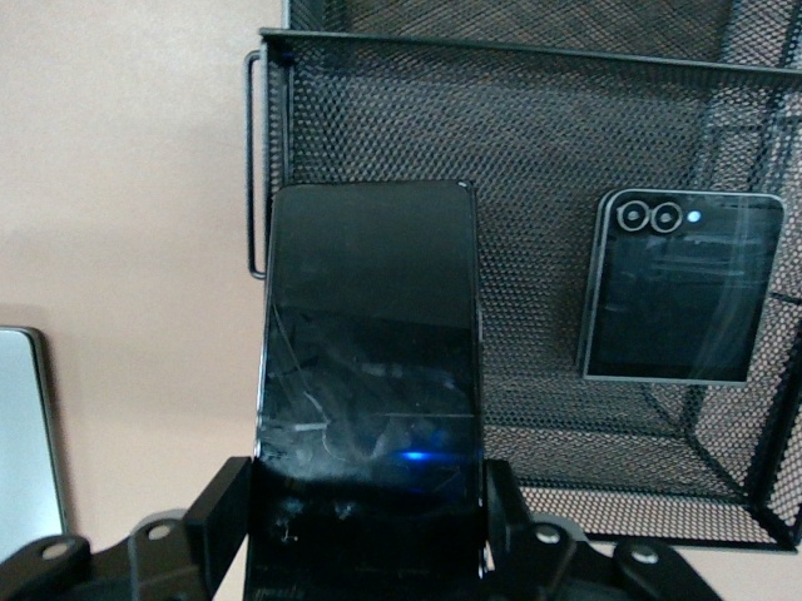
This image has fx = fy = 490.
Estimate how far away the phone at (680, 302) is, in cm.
21.1
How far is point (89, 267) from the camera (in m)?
0.345
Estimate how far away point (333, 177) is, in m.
0.208
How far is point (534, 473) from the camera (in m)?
0.257
